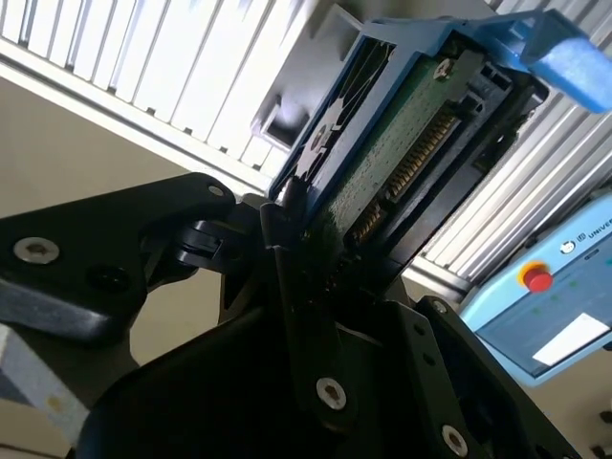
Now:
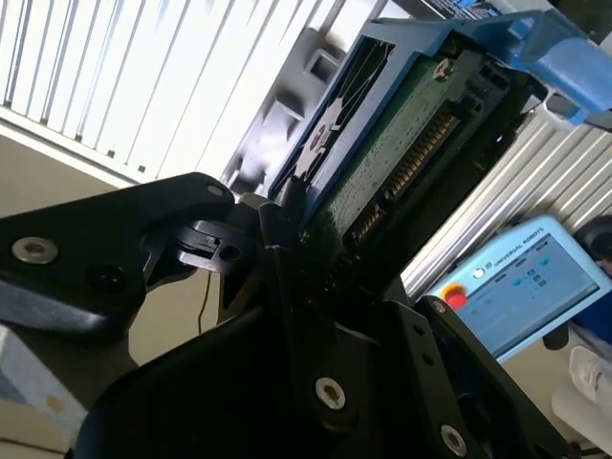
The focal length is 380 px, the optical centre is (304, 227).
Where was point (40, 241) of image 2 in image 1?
on the gripper
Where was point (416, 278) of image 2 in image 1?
[482, 257]
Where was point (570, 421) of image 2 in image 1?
out of view
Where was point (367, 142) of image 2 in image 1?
on the gripper
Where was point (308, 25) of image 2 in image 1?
out of view
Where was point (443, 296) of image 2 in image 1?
[520, 277]
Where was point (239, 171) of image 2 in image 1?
[276, 115]
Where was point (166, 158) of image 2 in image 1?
[184, 99]
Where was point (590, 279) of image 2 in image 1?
out of view
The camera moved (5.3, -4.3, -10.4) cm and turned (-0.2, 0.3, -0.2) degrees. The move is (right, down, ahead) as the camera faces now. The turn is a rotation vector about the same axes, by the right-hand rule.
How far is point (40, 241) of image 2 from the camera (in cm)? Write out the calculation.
Match in image 1: it moves with the camera, so can't triangulate
Estimated depth ≈ 6.9 cm
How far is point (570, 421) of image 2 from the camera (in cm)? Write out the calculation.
Match in image 1: out of view, so can't triangulate
Estimated depth ≈ 90.3 cm
